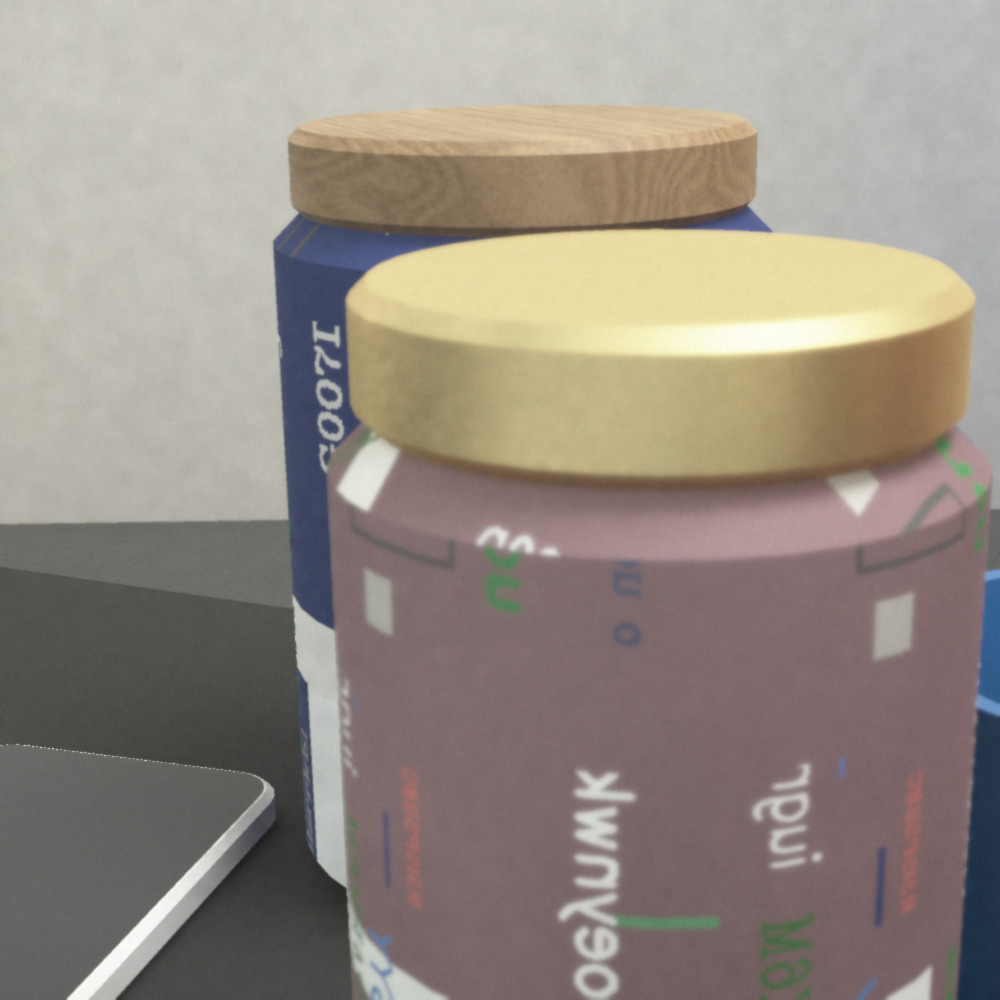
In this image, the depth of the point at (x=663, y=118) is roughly 30.0 cm.
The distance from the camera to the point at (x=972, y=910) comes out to 23.0 cm.
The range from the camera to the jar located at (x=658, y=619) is 15.3 cm.
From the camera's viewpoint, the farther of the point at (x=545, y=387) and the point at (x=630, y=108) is the point at (x=630, y=108).
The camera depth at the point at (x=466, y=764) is 16.4 cm.
